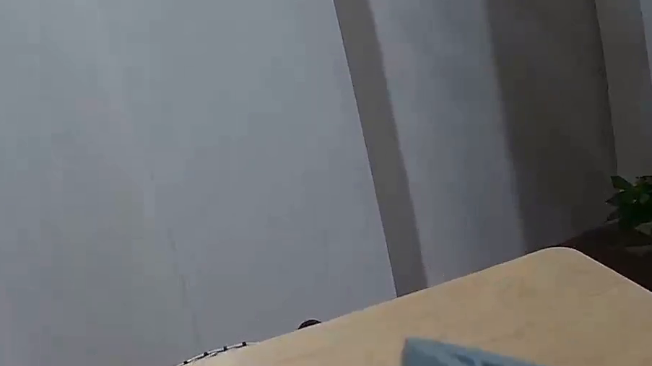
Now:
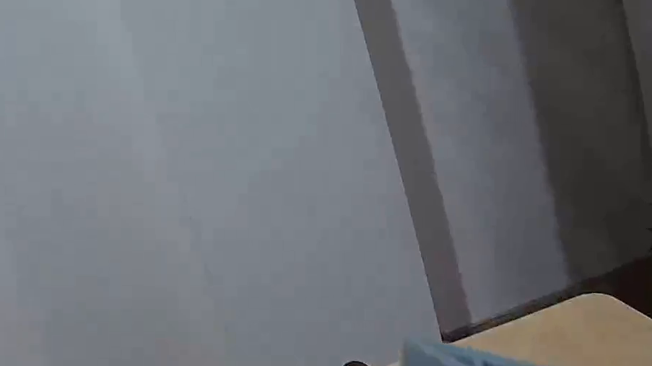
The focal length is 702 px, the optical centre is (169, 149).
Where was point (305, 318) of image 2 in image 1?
[263, 279]
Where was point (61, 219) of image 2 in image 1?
[21, 174]
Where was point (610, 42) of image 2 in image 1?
[576, 15]
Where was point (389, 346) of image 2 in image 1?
[346, 308]
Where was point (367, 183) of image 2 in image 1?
[330, 145]
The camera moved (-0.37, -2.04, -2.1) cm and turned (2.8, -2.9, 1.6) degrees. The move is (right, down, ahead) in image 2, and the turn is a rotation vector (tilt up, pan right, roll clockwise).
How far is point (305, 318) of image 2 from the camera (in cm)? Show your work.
Same point in image 1: (263, 279)
Lens distortion: small
Without the rotation = (263, 279) rotated by (-2.8, 2.9, -1.6) degrees = (305, 313)
Shift in y = 313 - 318 = -5 px, too small to triangulate
Estimated depth ≈ 169.2 cm
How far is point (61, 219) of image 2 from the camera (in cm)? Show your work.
Same point in image 1: (21, 174)
Lens distortion: small
Without the rotation = (21, 174) rotated by (-2.8, 2.9, -1.6) degrees = (59, 212)
Shift in y = 212 - 219 = -7 px, too small to triangulate
Estimated depth ≈ 180.2 cm
